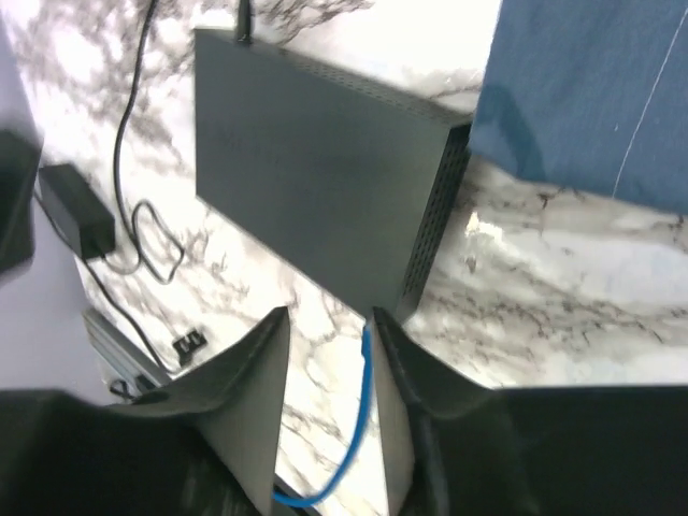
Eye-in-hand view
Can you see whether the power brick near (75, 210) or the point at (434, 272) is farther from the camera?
the power brick near (75, 210)
